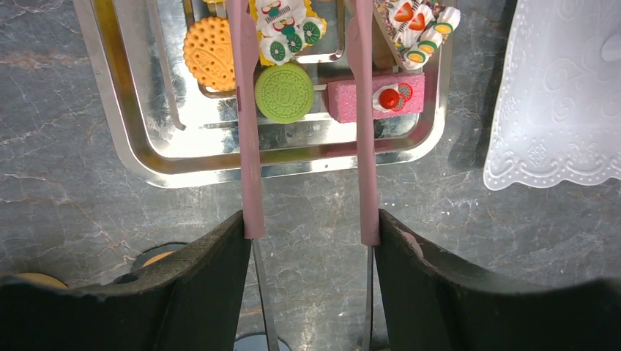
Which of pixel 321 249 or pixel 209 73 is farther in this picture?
pixel 321 249

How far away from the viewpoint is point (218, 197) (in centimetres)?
26.4

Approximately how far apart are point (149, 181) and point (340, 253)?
0.588ft

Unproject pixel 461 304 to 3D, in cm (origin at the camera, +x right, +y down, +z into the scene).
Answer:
(2.8, 2.5, 6.0)

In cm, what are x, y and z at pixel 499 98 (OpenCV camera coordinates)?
(14.8, -6.4, 25.4)

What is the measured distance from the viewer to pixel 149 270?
0.08 meters

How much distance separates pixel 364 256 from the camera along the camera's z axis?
12.27 inches

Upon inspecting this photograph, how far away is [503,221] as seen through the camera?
0.33m

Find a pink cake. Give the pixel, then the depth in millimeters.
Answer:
[344, 101], 221 millimeters

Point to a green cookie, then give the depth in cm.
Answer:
(284, 93), 23.6 cm

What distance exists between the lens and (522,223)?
0.33 metres

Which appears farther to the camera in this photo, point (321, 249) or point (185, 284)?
point (321, 249)

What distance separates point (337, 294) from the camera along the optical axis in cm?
32.2

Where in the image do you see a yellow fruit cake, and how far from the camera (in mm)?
(287,29), 197 mm

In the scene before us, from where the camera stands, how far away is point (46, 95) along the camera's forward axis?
0.22 metres

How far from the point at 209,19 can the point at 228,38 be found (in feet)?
0.05

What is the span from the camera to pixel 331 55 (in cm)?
24.1

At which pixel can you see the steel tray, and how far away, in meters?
(132,139), 0.229 meters

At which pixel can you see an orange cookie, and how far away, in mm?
(210,63), 217 mm

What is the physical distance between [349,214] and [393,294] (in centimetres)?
18.2

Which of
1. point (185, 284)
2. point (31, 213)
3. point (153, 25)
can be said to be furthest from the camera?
point (31, 213)

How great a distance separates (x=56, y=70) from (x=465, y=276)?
0.890 feet
